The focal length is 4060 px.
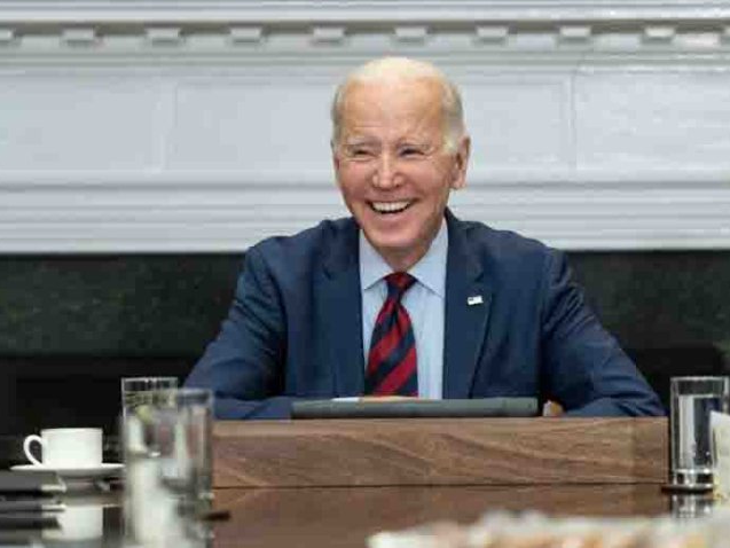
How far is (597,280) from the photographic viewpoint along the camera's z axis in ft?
29.6

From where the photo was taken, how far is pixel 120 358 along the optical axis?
9.03m

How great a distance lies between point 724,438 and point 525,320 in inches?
83.1

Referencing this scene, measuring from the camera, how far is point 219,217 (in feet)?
29.3

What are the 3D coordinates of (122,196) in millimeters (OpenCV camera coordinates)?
(-532, -169, 8895)

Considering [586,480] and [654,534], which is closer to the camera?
[654,534]

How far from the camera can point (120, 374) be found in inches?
355

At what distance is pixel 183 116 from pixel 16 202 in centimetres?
41

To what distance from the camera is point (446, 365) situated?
6.00 m

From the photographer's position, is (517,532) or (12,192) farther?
(12,192)

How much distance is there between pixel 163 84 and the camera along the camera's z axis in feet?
29.3

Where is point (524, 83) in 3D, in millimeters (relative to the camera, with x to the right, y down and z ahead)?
(350, -419, 8920)

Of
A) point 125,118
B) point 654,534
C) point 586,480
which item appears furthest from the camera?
point 125,118

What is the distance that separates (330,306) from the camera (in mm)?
6051

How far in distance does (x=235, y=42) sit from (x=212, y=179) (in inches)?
12.2

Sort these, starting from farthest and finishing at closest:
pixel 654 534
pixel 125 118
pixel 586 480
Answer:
pixel 125 118
pixel 586 480
pixel 654 534

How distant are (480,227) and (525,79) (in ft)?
8.17

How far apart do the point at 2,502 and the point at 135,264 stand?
16.9ft

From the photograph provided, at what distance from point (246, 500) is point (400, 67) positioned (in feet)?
7.35

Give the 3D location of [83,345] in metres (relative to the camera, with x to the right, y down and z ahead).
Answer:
(-0.63, 0.16, 9.03)

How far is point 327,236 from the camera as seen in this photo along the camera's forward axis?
20.7ft

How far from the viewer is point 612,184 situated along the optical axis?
29.2 feet
